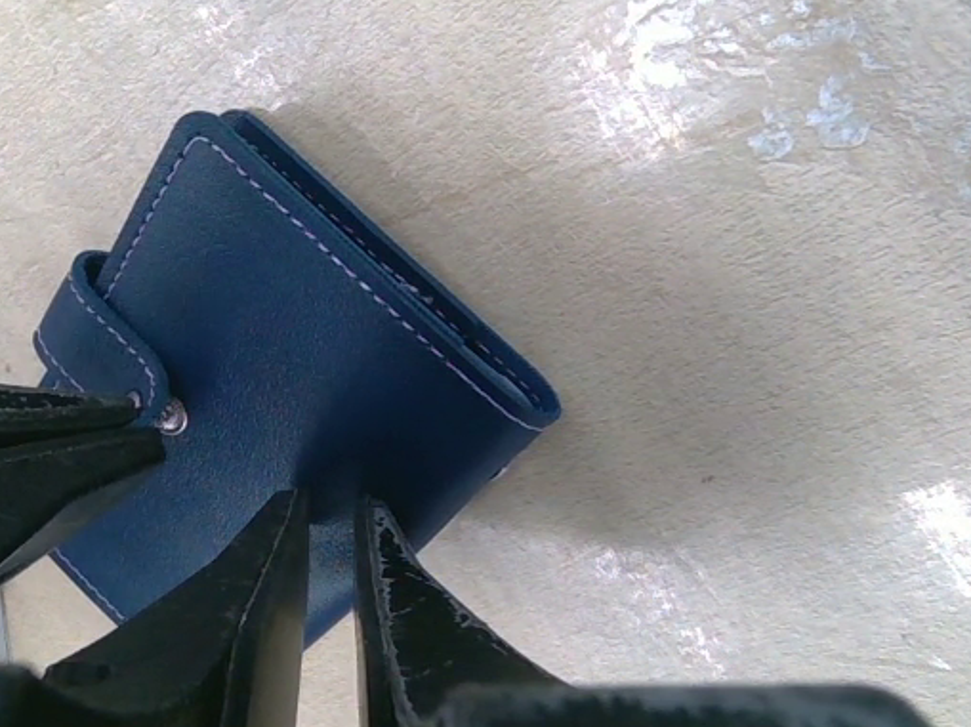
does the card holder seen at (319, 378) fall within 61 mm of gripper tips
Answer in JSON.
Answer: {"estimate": true}
